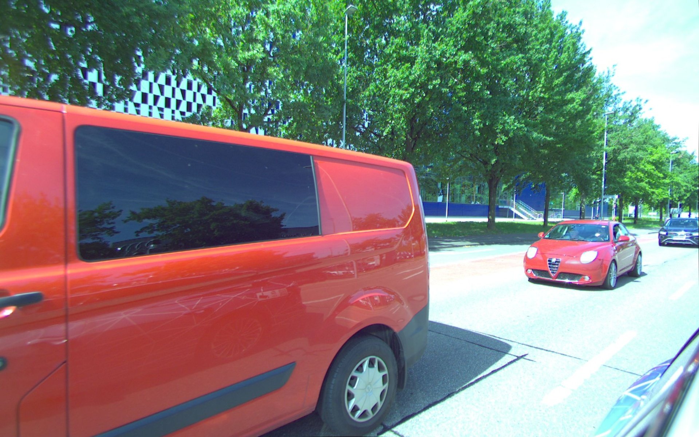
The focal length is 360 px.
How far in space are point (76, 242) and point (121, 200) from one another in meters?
0.32

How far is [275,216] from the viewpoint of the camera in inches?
83.5

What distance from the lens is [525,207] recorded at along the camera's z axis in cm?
6142

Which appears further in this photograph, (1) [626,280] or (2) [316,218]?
(1) [626,280]

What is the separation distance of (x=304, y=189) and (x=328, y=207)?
193mm

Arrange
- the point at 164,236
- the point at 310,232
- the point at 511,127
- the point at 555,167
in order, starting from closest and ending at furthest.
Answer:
the point at 164,236, the point at 310,232, the point at 511,127, the point at 555,167

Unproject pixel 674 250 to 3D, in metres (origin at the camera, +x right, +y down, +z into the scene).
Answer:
(14.64, 1.56, 16.06)

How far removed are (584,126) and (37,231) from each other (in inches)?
1057

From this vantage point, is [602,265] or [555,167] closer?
[602,265]

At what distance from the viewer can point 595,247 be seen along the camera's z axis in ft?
24.9

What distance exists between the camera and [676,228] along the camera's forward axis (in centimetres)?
1912

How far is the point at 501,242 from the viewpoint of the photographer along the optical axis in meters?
19.8

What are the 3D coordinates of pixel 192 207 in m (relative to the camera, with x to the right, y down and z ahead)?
(-0.79, -0.04, 1.87)

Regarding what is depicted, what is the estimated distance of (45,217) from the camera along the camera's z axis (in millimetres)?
1399

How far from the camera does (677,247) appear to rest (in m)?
17.9

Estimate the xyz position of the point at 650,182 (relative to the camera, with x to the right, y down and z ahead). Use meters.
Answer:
(39.75, -4.02, 47.04)

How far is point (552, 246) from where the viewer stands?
802cm

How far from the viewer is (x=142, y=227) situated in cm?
176

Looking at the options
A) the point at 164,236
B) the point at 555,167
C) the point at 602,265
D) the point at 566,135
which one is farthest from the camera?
the point at 555,167

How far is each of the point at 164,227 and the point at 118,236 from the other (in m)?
0.28

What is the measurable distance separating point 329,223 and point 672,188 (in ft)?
227

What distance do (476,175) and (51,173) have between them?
3087 cm

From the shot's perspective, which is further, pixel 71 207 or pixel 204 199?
pixel 204 199
